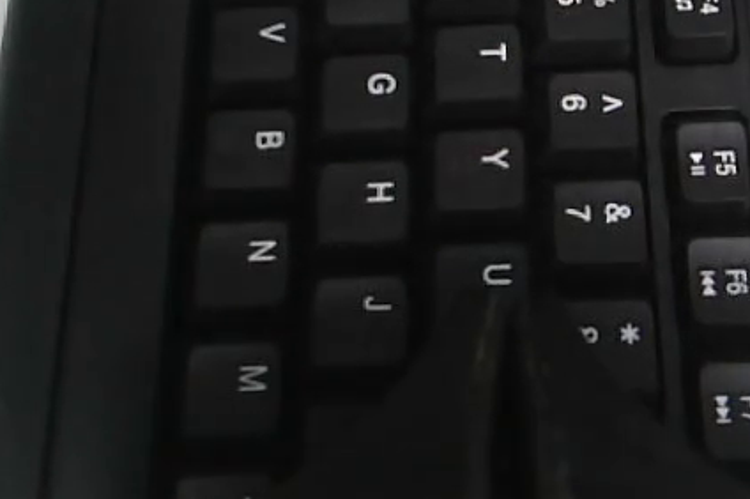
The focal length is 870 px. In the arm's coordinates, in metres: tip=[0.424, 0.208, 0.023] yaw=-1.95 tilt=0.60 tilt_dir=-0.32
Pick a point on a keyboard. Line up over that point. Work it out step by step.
Keyboard: at (377, 41)
Where the gripper would land: (507, 393)
Error right in the picture ≈ -0.023 m
Error up in the picture ≈ 0.058 m
Picture right, in the arm's axes = (cos(yaw), sin(yaw)) = (cos(-1.95), sin(-1.95)) = (-0.370, -0.929)
Picture up, in the arm's axes = (-sin(yaw), cos(yaw)) = (0.929, -0.370)
Move = error right × picture right + error up × picture up = -0.023 × (-0.370, -0.929) + 0.058 × (0.929, -0.370) = (0.062, 0.000) m
Target = tip + move = (0.424, 0.208) + (0.062, 0.000) = (0.486, 0.208) m
Distance to move = √(0.062² + 0.000²) = 0.062 m
Already lined up (within 0.02 m)? 0.062 ≥ 0.02, so no
